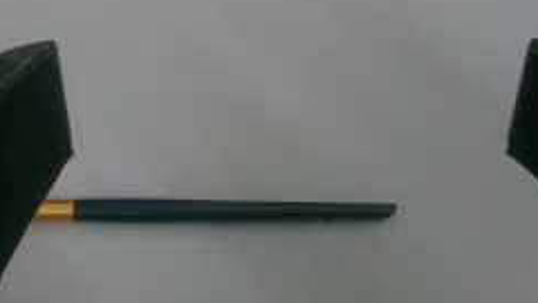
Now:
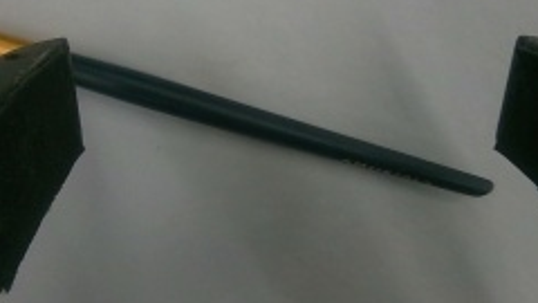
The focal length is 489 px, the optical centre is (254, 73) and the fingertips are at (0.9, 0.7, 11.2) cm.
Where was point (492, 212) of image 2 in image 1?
[406, 227]
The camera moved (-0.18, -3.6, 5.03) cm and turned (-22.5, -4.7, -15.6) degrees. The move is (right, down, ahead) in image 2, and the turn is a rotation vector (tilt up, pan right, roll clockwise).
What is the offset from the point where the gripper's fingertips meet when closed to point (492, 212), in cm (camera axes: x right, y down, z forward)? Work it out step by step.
In image 1: (406, 227)
Lens distortion: small
Without the rotation = (406, 227) rotated by (22.5, 4.7, 15.6) degrees = (420, 73)
Parallax in y = 73 - 212 = -139 px
Pixels from centre = 73 - 73 = 0 px
Depth = (focal length * move down - pixels from centre * move ahead) / parallax = (489 * (-3.6) - 0 * 5.03) / (-139) = (-1760.4 - 0) / (-139) = -1760.4 / (-139) = 12.7 cm
Right of the camera = (x - centre x) * depth / focal length = (492 - 254) * 12.7 / 489 = 6.2 cm
Down from the camera = (y - centre y) * depth / focal length = (212 - 73) * 12.7 / 489 = 3.6 cm
Offset = (right, down, depth) - fingertips = (6.2, 3.6, 12.7) - (0.9, 0.7, 11.2) = (5.3, 2.9, 1.5) cm
Between the fingers? no
